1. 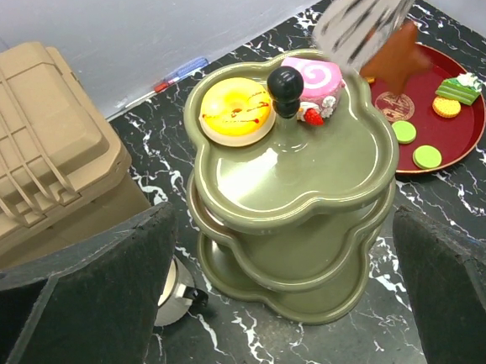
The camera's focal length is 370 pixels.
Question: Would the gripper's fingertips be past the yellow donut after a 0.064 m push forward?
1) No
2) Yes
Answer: 1

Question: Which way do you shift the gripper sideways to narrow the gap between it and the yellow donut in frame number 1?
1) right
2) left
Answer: 2

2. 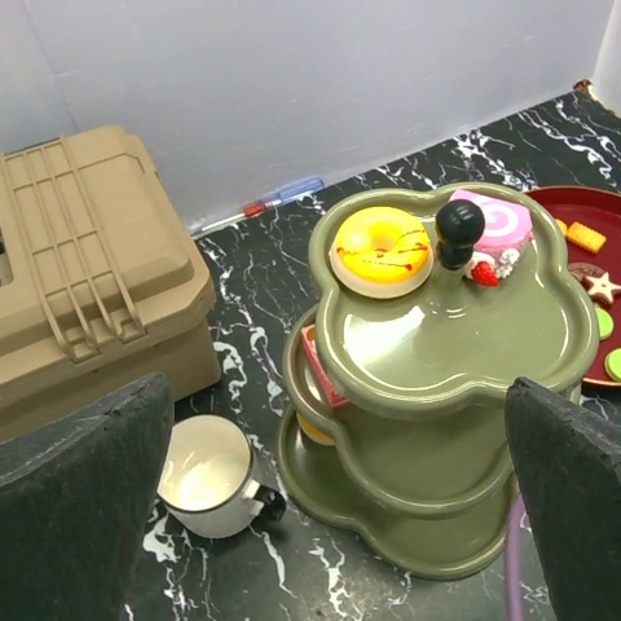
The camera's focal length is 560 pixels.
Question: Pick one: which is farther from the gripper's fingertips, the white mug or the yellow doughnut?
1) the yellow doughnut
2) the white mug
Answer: 2

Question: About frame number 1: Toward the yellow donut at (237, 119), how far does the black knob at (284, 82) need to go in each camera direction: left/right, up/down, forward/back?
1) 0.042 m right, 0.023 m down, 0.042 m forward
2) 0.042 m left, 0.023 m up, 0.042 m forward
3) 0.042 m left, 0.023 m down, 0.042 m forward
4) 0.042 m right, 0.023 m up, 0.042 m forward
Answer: 3

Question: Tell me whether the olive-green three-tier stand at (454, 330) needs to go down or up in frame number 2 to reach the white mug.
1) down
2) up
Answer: 1

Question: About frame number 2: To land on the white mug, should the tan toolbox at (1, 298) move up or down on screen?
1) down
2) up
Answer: 1

